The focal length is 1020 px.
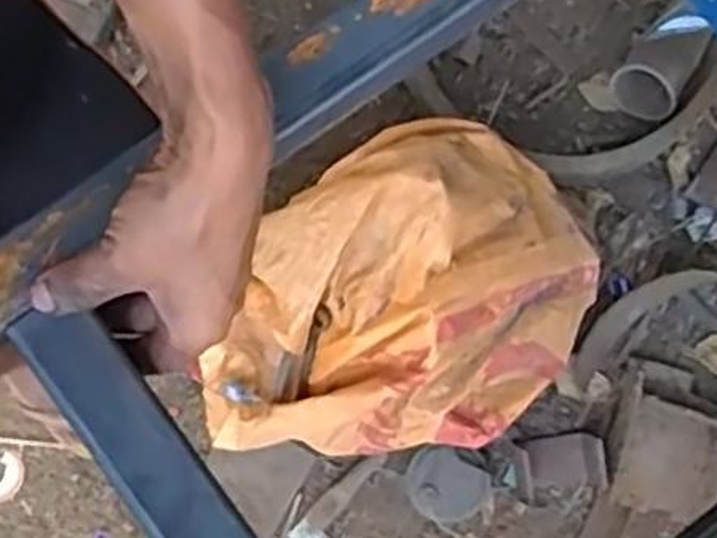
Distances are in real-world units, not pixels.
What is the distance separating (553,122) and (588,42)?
12.7cm

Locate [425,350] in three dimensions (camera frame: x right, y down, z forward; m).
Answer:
(0.072, 0.088, 1.103)

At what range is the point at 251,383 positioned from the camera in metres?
1.301

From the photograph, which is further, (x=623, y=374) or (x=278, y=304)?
(x=623, y=374)

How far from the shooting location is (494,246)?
1.138m

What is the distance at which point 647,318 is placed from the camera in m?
1.365

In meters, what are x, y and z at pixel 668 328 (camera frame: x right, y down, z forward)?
(0.409, 0.079, 1.370)

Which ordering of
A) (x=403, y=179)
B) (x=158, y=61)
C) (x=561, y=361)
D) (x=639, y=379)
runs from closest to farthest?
(x=158, y=61) < (x=403, y=179) < (x=561, y=361) < (x=639, y=379)

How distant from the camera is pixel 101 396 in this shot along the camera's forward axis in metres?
0.461

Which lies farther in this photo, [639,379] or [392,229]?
[639,379]

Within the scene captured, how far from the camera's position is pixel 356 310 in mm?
1141

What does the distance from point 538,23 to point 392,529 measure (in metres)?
0.725

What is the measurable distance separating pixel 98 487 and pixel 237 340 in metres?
0.266

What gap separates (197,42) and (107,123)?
25.2 centimetres

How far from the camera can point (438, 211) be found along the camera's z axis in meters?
1.097

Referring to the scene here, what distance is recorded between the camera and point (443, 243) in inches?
43.85

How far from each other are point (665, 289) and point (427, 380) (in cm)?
42.3

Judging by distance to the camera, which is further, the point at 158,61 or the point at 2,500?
the point at 2,500

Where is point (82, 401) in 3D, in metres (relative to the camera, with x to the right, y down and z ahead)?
(-0.127, 0.061, 0.461)

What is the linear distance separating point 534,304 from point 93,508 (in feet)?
2.023

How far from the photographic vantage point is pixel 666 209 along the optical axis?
1406mm

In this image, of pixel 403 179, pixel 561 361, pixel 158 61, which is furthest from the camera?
pixel 561 361

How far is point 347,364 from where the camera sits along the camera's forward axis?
1175 millimetres
